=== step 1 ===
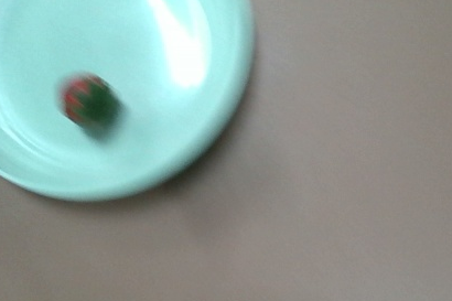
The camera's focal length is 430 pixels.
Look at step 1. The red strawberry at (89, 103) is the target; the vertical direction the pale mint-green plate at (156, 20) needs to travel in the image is down.
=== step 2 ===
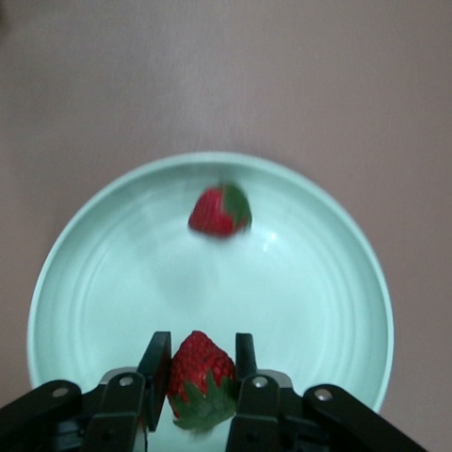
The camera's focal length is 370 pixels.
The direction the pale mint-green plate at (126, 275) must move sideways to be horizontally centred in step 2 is right.
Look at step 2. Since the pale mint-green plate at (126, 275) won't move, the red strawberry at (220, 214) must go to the left in the image to meet it.
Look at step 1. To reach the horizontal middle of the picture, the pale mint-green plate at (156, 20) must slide right.
